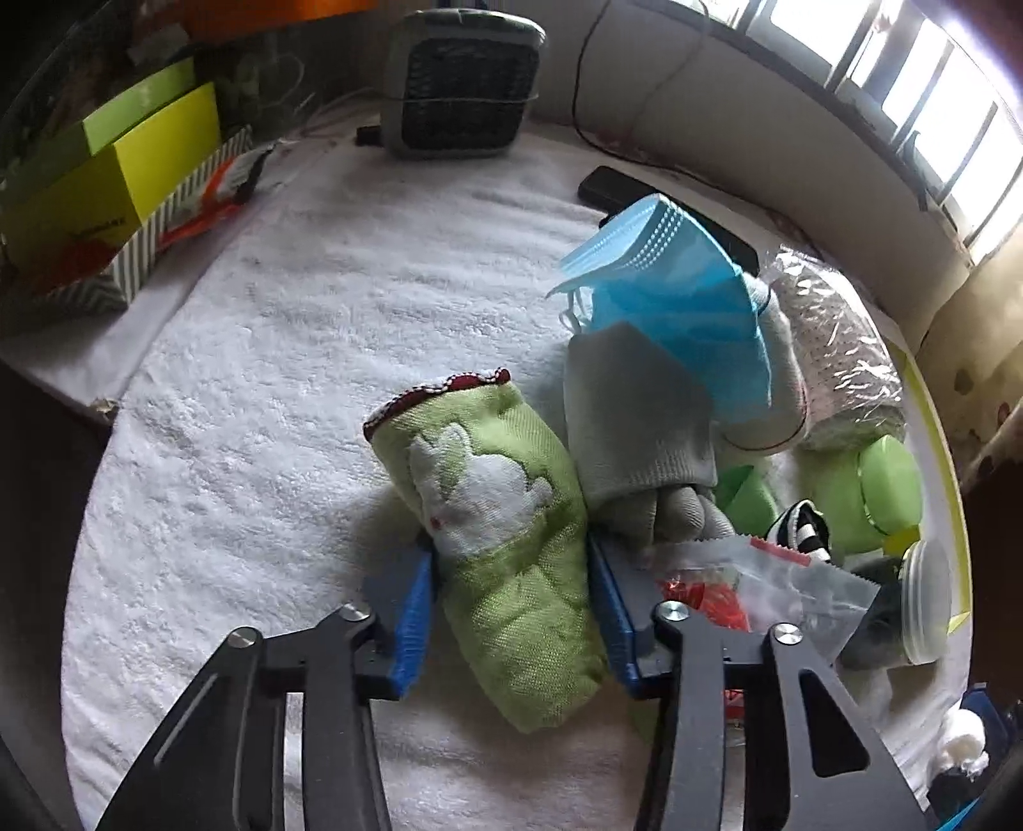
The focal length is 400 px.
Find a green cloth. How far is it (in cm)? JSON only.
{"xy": [484, 474], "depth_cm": 10.4}
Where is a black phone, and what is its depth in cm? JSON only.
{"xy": [609, 188], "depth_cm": 25.8}
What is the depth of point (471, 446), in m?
0.107
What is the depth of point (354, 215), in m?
0.202
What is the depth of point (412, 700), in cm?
10.6
